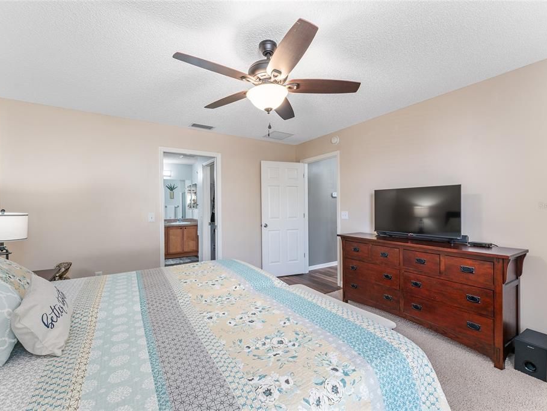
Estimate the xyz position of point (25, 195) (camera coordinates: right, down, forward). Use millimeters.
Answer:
(-2895, -115, 2859)

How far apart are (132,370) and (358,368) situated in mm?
841

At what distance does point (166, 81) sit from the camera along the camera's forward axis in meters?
2.45

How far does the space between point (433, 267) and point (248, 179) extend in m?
3.01

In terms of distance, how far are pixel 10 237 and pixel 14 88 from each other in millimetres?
1605

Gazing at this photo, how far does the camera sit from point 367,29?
1.80 meters

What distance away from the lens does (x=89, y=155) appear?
323 cm

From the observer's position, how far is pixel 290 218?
476cm

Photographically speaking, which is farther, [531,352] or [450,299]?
[450,299]

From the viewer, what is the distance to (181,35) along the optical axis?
1.79 meters

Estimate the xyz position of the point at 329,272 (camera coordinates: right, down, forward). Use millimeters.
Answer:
(1089, 1310, 5047)

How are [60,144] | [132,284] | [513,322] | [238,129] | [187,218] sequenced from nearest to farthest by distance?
[132,284] → [513,322] → [60,144] → [238,129] → [187,218]

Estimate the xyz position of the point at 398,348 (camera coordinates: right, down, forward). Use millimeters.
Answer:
(537, 620, 1122)

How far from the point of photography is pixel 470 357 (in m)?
2.22

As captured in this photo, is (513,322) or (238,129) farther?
(238,129)

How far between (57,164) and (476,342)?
15.6 ft

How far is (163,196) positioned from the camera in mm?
3714

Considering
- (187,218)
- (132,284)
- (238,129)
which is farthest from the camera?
(187,218)

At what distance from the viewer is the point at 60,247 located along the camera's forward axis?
3.04 m

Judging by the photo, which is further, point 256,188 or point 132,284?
point 256,188

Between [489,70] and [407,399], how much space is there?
2.78 metres

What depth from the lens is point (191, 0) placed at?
149 cm

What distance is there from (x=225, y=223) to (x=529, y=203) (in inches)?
143
